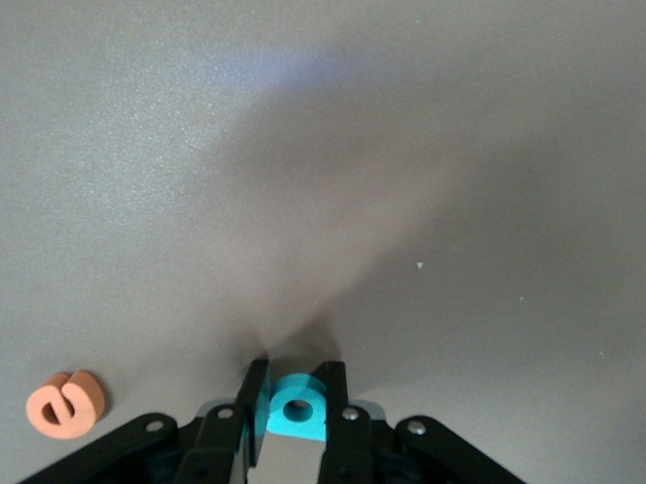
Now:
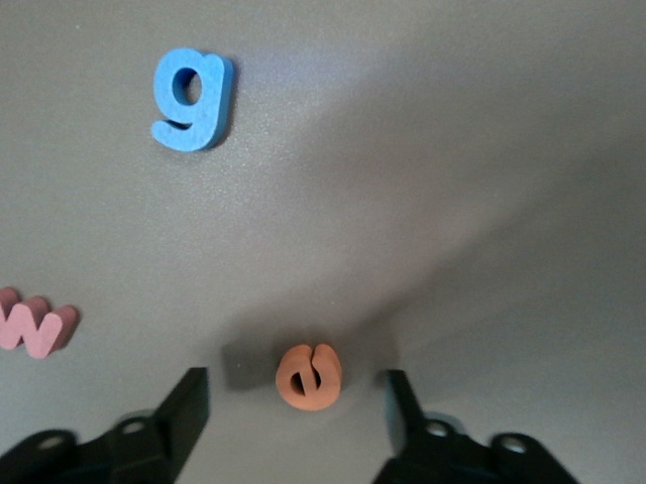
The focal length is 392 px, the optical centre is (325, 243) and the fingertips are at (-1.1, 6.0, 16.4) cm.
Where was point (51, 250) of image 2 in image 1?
out of view
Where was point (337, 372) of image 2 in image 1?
[91, 400]
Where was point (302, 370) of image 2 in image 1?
[53, 400]
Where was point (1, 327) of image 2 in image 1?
out of view
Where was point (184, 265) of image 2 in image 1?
out of view
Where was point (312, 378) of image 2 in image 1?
[65, 407]
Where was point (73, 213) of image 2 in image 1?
out of view
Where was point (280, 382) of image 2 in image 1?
[31, 413]
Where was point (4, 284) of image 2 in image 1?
out of view
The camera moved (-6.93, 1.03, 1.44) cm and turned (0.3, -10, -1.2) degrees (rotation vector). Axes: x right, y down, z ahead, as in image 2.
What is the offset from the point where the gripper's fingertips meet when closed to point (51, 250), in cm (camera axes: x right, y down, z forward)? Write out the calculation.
In image 1: out of view, so can't triangulate
Estimated depth: about 16.0 cm
Right of the camera = (x - centre x) * depth / focal length = (51 - 325) * 16.0 / 392 = -11.2 cm
Down from the camera = (y - centre y) * depth / focal length = (250 - 243) * 16.0 / 392 = 0.3 cm
Offset = (right, down, depth) - fingertips = (-11.2, 0.3, 16.0) - (-1.1, 6.0, 16.4) = (-10.1, -5.7, -0.4) cm
Would closing now pinch that exact spot? no
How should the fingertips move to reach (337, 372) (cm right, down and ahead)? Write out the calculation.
In image 1: (91, 400)
Lens distortion: small
Corrected for the turn = (91, 400) rotated by (-0.3, 10, 1.2) degrees = (173, 386)
Disparity in x = 173 - 337 = -164 px
Pixels from centre = 173 - 325 = -152 px
Depth = (focal length * move right - pixels from centre * move ahead) / disparity = (392 * (-6.93) - (-152) * 1.44) / (-164) = (-2716.56 - (-218.88)) / (-164) = -2497.68 / (-164) = 15.2 cm
Right of the camera = (x - centre x) * depth / focal length = (337 - 325) * 15.2 / 392 = 0.5 cm
Down from the camera = (y - centre y) * depth / focal length = (372 - 243) * 15.2 / 392 = 5.0 cm
Offset = (right, down, depth) - fingertips = (0.5, 5.0, 15.2) - (-1.1, 6.0, 16.4) = (1.6, -1.0, -1.2) cm
Would closing now pinch that exact spot? maybe
